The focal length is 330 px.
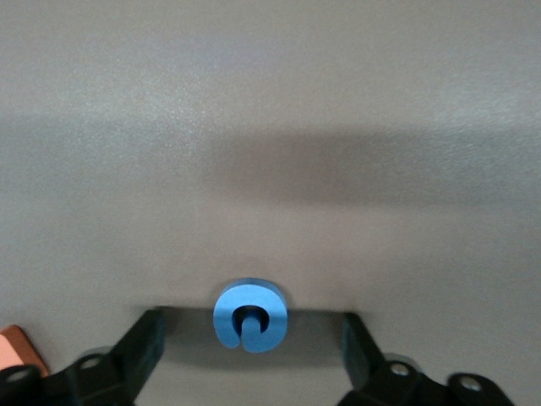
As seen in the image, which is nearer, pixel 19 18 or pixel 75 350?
pixel 19 18

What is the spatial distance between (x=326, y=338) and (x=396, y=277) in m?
0.04

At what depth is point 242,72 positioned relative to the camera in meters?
0.13

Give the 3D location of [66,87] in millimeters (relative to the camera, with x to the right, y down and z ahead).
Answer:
(-83, -48, 131)

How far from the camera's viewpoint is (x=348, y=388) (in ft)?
0.49

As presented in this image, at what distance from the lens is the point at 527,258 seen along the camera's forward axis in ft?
0.44

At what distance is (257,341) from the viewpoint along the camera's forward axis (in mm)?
140

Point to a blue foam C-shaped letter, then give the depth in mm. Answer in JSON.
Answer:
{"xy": [249, 315], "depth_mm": 140}

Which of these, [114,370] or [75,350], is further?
[75,350]

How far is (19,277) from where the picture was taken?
14.9 centimetres

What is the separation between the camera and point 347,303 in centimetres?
14.2

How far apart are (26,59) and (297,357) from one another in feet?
0.55

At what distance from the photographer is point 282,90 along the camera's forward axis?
127 millimetres

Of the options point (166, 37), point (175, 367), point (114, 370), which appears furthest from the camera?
point (175, 367)

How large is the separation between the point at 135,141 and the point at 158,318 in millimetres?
78

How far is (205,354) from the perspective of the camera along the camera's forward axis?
0.495 feet

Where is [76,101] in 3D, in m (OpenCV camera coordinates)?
(-0.080, -0.043, 0.132)

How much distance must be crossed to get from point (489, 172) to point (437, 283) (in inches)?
1.96
